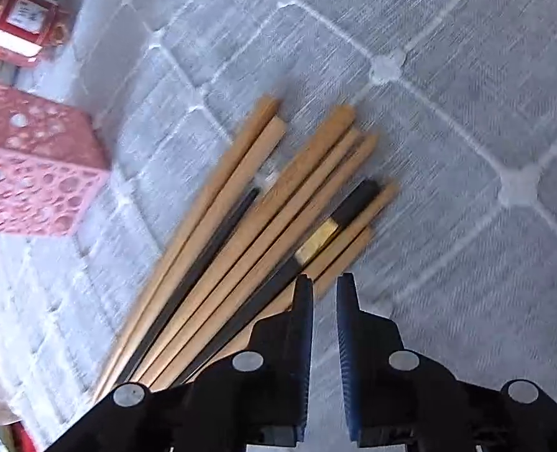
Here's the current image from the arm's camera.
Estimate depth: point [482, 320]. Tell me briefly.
11.4 centimeters from the camera.

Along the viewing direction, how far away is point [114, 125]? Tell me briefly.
Looks like 23.0 centimeters.

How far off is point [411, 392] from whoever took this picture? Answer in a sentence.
It's 7.0 centimeters away.

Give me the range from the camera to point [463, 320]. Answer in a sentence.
I'd estimate 11.8 centimeters.

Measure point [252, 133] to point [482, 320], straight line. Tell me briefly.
Approximately 12.1 centimeters.

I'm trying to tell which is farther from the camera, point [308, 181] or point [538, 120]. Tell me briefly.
Point [308, 181].

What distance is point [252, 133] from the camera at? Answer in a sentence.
The depth is 16.5 centimeters.

